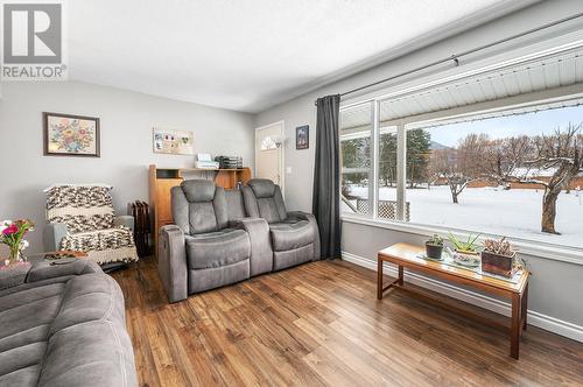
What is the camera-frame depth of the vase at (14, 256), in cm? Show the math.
Edges: (5, 259), (24, 259)
Actual span across the view ~ 13.7 cm
Span in pixels = 24 - 5 = 19 px
Focal length ~ 240 px
Depth = focal length * actual span / span in pixels = 240 * 13.7 / 19 = 173.1 cm
